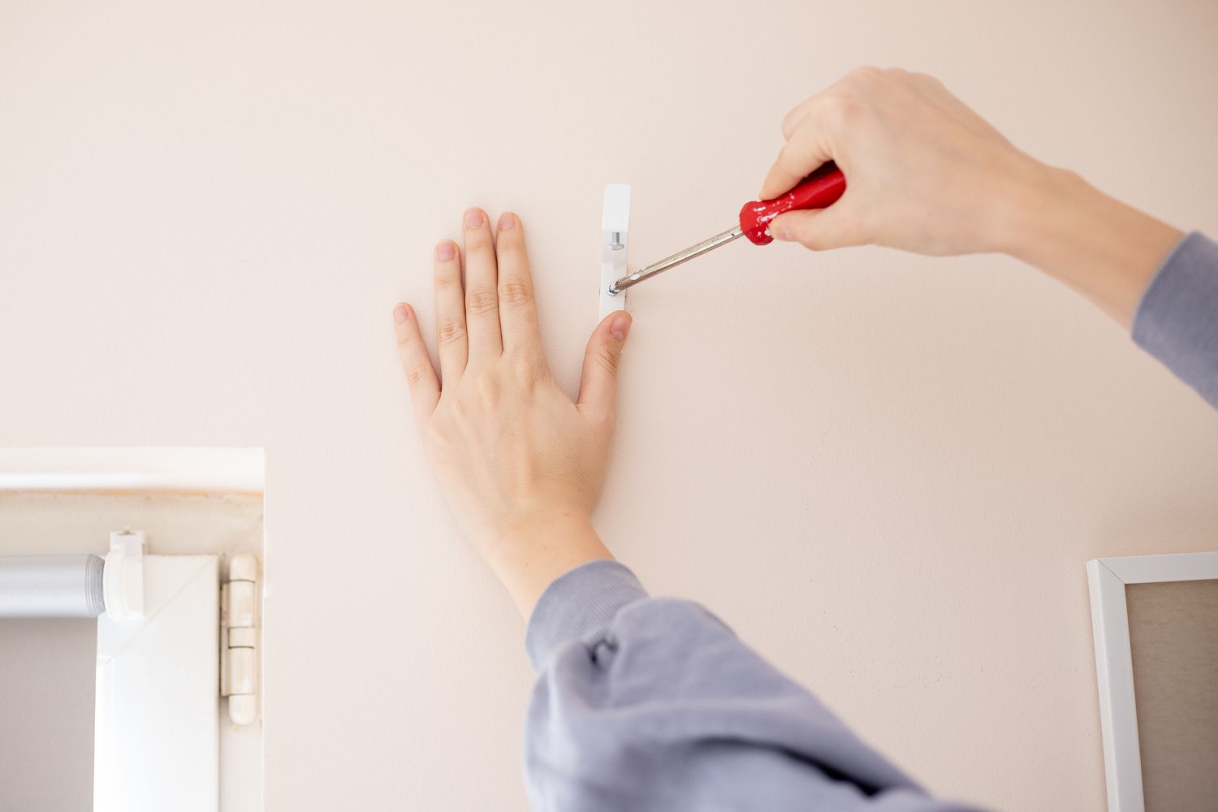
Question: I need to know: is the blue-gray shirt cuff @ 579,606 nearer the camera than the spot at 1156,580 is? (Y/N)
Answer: Y

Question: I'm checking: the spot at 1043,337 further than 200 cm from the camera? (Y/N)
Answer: N

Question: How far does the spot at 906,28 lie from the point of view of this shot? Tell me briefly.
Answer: In this image, the depth of the spot at 906,28 is roughly 87.0 cm.

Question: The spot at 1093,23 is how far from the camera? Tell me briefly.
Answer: The spot at 1093,23 appears at a camera distance of 88.8 cm.

